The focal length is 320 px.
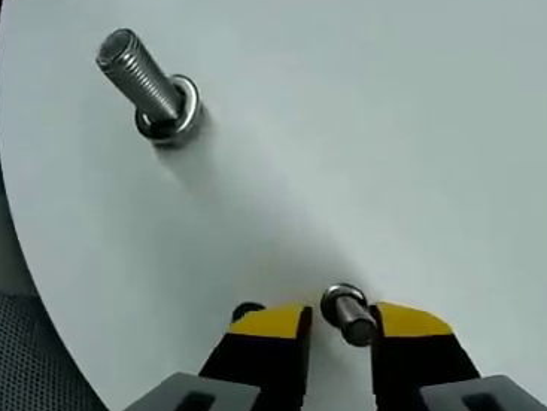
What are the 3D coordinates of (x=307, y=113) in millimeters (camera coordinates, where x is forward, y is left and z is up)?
(152, -17, 46)

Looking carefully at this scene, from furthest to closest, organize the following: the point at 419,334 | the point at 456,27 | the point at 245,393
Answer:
the point at 456,27 > the point at 419,334 > the point at 245,393

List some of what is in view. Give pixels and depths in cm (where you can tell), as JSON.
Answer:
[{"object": "washers", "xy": [345, 313]}, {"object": "stud", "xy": [146, 85], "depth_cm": 11.7}]

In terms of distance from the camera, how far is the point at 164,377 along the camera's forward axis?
0.139 metres

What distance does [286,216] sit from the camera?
0.145 metres

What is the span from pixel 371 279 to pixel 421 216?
37 millimetres

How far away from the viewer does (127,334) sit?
0.145 metres

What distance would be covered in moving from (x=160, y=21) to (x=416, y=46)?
0.170 m

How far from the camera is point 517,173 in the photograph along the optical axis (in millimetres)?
131

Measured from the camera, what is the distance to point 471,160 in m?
0.136

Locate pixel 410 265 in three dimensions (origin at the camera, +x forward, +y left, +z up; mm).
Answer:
(133, -61, -29)

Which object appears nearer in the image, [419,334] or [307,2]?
[419,334]

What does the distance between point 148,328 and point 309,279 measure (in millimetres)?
87

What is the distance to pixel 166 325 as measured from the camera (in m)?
0.144

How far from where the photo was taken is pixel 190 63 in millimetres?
169

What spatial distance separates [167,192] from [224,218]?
0.034 m

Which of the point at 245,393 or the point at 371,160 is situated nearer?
the point at 245,393

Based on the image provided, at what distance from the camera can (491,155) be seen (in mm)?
135
